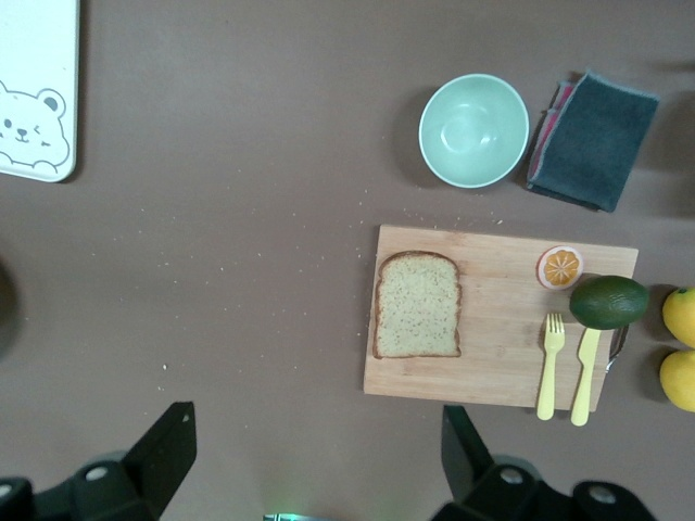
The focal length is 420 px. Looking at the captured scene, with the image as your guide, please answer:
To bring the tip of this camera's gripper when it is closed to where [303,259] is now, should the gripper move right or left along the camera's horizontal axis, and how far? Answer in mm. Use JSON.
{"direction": "left", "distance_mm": 51}

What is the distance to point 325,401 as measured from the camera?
23.94 inches

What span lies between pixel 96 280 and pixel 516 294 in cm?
56.4

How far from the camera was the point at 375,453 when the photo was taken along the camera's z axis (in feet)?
2.060

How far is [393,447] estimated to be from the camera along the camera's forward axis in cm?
62.4

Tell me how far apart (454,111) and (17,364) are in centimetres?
69.6

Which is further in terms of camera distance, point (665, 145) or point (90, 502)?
point (665, 145)

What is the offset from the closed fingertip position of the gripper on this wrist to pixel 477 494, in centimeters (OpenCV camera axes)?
(4.1, -0.4, -6.5)

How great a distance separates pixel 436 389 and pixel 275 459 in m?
0.269

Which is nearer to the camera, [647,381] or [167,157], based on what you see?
[167,157]

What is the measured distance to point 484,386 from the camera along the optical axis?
58.2cm

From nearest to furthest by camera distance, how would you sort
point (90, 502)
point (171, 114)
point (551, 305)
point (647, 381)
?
point (90, 502) < point (171, 114) < point (551, 305) < point (647, 381)

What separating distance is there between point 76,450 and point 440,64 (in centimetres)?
75.8

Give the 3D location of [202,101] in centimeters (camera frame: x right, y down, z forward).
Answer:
(-18.0, -19.6, 50.8)

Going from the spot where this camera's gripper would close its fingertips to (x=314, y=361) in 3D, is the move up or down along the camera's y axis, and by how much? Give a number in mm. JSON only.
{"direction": "down", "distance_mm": 81}

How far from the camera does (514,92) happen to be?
17.54 inches

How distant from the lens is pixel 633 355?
1.894 feet

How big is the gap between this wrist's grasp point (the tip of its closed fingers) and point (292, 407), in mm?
479

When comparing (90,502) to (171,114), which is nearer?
(90,502)

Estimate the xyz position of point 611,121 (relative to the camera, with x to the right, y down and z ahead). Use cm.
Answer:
(30.7, -16.6, 48.9)

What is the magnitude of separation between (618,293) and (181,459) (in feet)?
1.649

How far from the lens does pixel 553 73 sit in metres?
0.491

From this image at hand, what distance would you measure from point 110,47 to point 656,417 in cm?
87.8

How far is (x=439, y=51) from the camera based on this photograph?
0.489 metres

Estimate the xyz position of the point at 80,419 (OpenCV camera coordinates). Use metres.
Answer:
(-0.405, 0.237, 0.626)

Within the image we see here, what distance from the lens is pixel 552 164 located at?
1.634 feet

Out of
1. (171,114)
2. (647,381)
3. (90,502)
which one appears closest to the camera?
(90,502)
